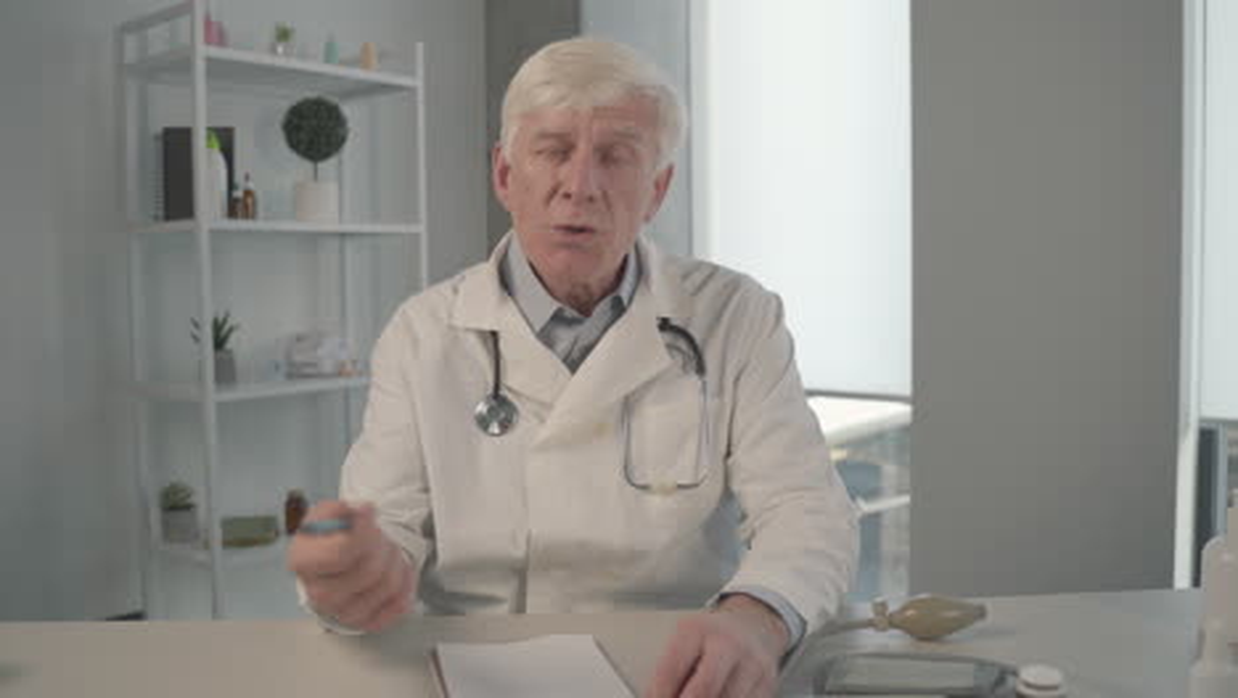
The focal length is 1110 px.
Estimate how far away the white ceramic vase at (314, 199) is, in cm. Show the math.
Endpoints: (294, 202), (339, 202)
Actual size: about 12.1 cm
Apparent size = 339 - 294 = 45 px
Distance from the camera = focal length * actual size / apparent size = 1110 * 12.1 / 45 = 298.5 cm
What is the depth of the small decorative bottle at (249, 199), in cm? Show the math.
Endpoints: (249, 172), (249, 219)
Actual size: about 12.0 cm
Apparent size = 219 - 172 = 47 px
Distance from the camera = focal length * actual size / apparent size = 1110 * 12.0 / 47 = 283.4 cm
